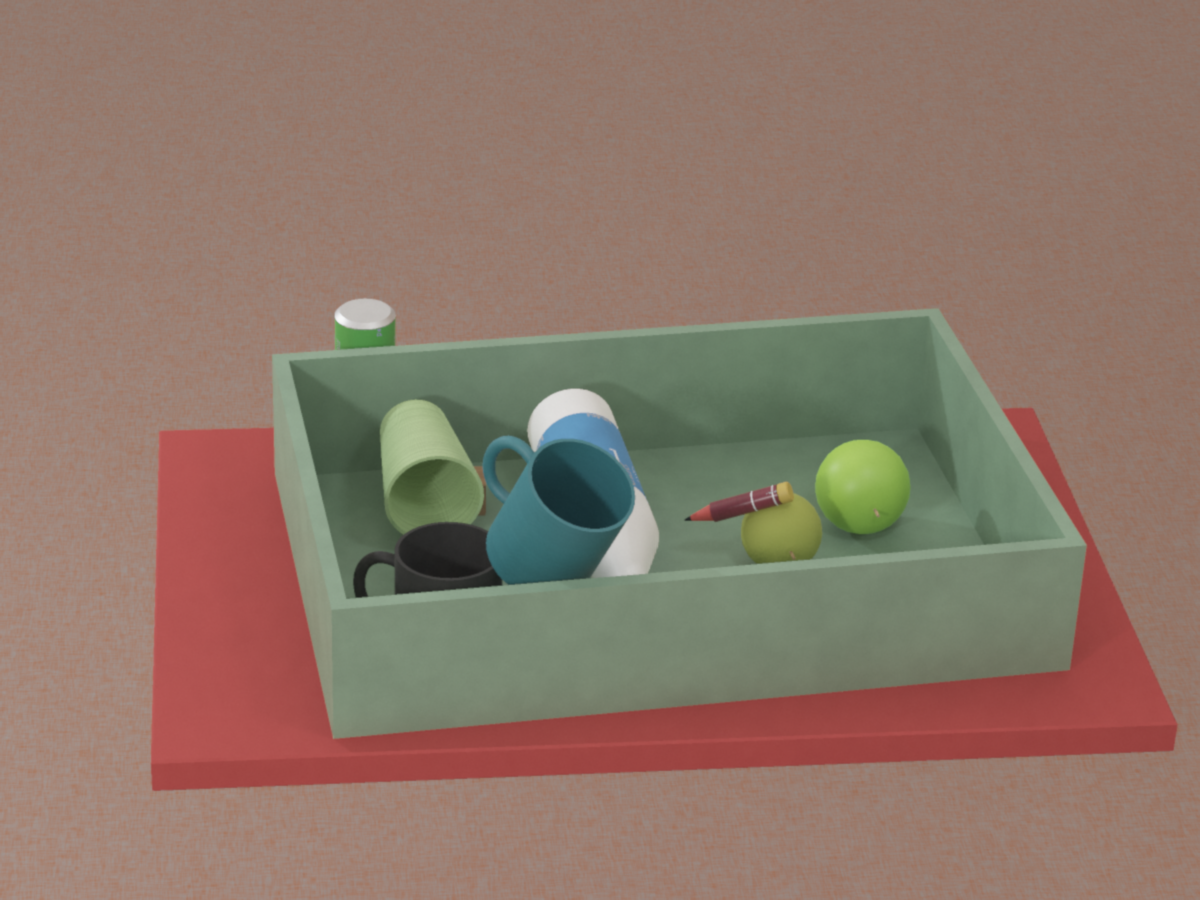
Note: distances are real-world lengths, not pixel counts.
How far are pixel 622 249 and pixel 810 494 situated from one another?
1.953m

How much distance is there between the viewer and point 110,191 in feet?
15.558

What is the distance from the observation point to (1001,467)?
259.1 centimetres

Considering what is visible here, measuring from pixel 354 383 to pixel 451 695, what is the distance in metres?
0.393

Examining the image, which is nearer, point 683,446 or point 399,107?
point 683,446

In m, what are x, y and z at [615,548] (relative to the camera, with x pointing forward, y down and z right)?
(2.489, 0.080, 0.013)

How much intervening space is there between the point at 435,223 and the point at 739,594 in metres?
2.364

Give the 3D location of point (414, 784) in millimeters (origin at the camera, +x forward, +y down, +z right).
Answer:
(3478, 377, -209)

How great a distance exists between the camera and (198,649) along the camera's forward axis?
8.152ft

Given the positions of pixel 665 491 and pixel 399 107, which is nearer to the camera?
pixel 665 491

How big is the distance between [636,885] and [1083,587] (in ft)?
2.924

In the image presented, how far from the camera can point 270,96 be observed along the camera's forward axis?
506.3cm

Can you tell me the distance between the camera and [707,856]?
3.383 metres

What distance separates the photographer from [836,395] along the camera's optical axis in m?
2.784

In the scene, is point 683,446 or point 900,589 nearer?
point 900,589

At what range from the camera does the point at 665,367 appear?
2.732 m

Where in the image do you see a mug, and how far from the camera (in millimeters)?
(568,494), 2445 millimeters

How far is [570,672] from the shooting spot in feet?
7.872
